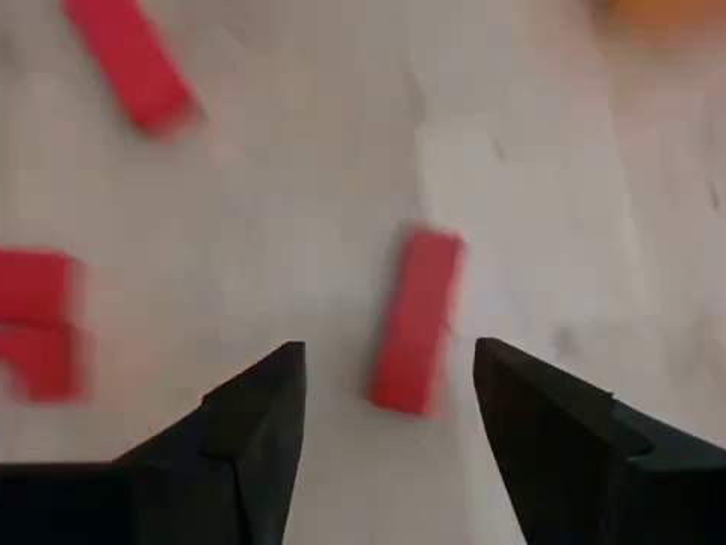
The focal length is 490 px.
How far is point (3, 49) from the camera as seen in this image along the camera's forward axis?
0.711ft

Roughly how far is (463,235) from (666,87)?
0.408 ft

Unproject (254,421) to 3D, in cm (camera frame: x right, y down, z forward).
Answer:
(-1.5, 2.1, 6.7)

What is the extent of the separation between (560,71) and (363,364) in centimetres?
16.5

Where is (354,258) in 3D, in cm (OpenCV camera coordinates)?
(-0.4, -0.6, 21.2)

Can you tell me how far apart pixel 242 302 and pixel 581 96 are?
18.3cm

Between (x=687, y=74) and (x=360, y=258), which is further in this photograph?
(x=687, y=74)

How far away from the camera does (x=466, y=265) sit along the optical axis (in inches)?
8.45

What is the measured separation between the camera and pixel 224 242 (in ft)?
0.686

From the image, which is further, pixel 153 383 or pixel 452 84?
pixel 452 84

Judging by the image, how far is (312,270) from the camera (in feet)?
0.688

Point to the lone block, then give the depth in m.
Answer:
[413, 317], 0.195 m

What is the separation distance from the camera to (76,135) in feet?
0.697

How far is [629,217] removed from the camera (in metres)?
0.223

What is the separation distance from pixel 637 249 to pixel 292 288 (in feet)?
0.506

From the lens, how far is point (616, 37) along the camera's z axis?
23.8cm

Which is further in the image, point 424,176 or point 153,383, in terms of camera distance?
point 424,176

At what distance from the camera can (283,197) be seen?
0.702 ft
